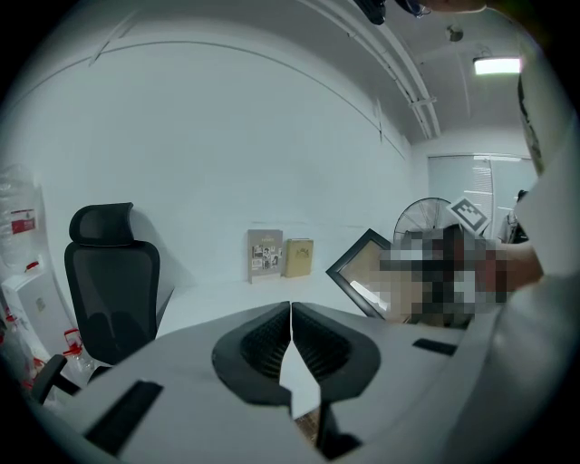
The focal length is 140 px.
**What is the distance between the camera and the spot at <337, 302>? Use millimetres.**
Roughly 577 mm.

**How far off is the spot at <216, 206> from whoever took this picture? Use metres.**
Roughly 0.585 m.

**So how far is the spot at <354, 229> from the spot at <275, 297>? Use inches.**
Roughly 33.6 in.

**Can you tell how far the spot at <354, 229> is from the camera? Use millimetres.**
Roughly 1090 mm.

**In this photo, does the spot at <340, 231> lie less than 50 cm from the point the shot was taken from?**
No.

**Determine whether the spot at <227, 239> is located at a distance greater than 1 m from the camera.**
No.

